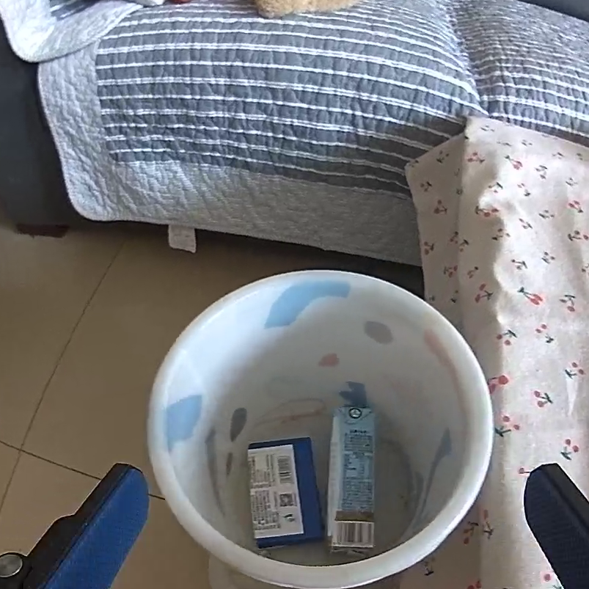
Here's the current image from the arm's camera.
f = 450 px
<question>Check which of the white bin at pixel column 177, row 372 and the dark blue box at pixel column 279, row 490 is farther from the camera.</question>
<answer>The more distant is the dark blue box.</answer>
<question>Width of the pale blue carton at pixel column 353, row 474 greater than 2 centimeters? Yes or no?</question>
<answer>Yes</answer>
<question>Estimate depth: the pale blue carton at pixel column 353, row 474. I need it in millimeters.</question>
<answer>Depth: 331 millimeters.</answer>
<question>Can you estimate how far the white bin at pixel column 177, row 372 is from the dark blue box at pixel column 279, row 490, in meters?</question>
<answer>Around 0.156 meters.</answer>
